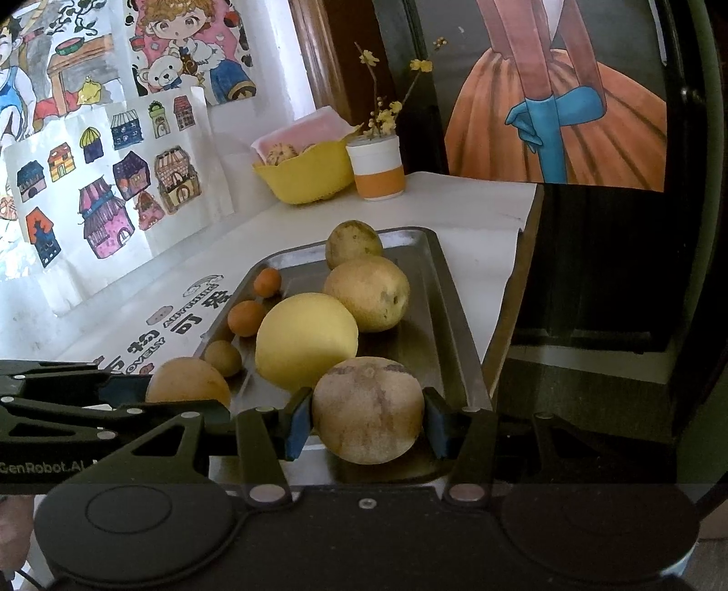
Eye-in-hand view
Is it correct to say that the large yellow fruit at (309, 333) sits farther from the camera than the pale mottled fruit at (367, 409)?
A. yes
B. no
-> A.
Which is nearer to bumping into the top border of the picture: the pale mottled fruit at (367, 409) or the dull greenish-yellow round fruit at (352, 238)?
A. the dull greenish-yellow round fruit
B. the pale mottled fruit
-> A.
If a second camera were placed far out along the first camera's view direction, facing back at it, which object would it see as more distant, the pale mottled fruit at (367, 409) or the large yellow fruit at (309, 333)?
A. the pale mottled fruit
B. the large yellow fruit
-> A.
